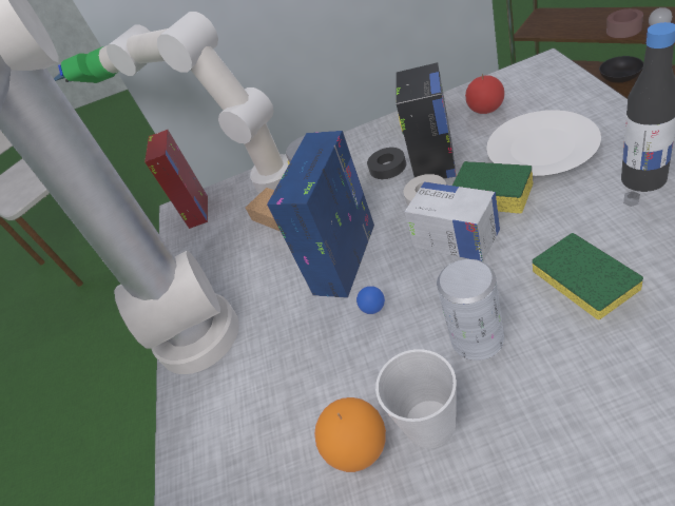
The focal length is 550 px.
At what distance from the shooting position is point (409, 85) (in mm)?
864

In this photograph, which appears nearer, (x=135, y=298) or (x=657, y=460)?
(x=657, y=460)

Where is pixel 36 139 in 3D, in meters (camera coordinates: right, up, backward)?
(-0.324, 0.122, -0.588)

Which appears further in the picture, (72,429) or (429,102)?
(72,429)

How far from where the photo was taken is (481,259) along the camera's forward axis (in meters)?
0.783

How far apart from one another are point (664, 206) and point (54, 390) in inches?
84.39

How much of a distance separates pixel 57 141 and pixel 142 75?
75.0 cm

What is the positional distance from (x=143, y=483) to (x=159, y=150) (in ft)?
3.992

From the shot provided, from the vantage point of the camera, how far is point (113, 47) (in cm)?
104.9

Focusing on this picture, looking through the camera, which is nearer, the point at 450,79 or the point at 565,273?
the point at 565,273

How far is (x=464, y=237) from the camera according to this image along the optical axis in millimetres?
767

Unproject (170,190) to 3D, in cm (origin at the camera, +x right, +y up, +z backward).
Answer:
(-30.3, 11.4, -99.0)

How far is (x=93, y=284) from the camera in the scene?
2.516 metres

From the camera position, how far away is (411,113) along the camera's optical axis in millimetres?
849

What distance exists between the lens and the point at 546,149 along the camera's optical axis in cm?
90.7

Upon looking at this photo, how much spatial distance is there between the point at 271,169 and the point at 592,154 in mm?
551

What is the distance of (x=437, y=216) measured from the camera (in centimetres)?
76.6
